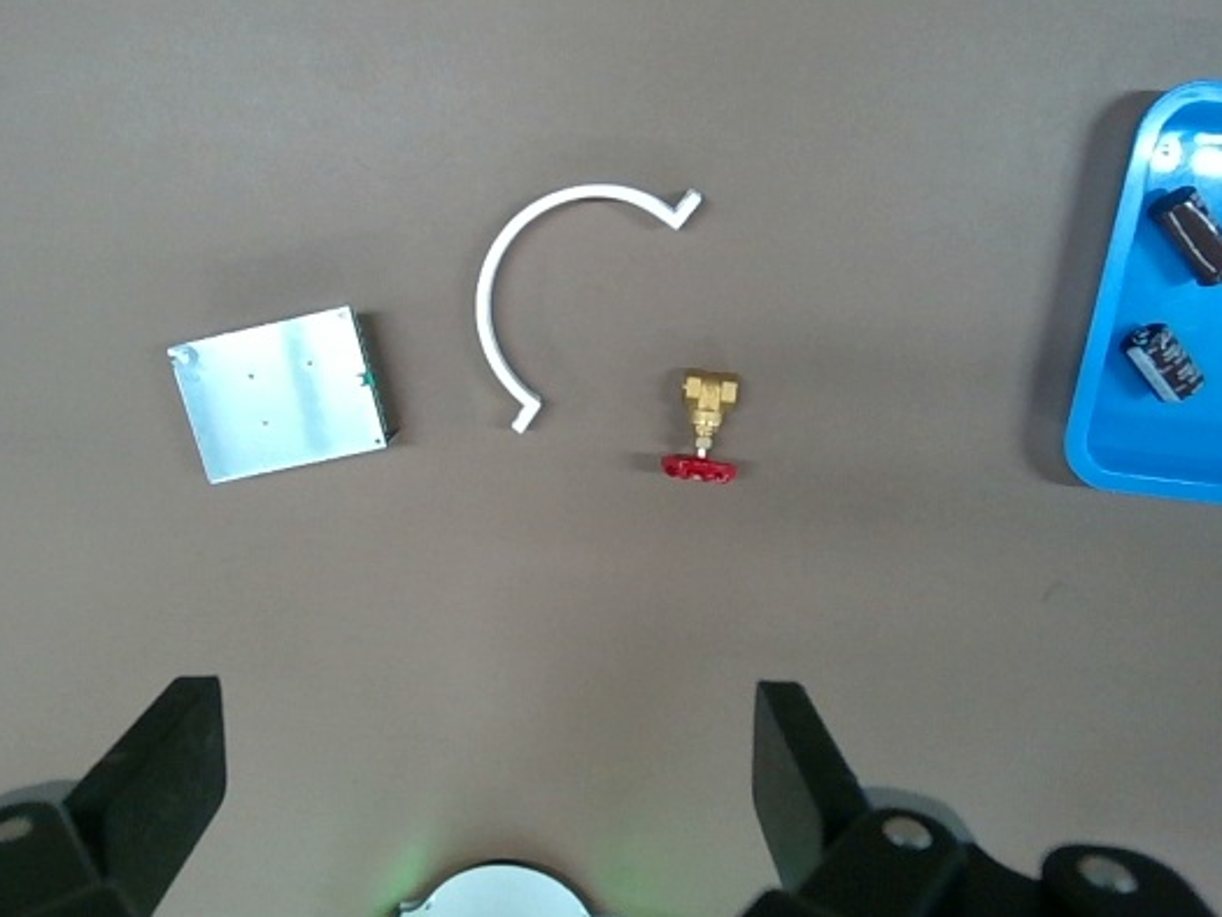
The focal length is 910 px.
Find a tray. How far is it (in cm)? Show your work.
Position in the image: (1206, 448)
Edge pixels: (1174, 89), (1174, 496)
Span in the image = 496 − 89 = 407 px
Real span ≈ 26.4 cm
Distance from the camera = focal length × real span / span in the image = 910 × 26.4 / 407 = 59.0 cm
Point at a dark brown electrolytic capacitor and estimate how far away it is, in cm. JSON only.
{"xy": [1181, 210], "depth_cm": 57.0}
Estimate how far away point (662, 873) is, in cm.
71.4
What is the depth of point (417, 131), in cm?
60.4
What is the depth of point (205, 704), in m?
0.143
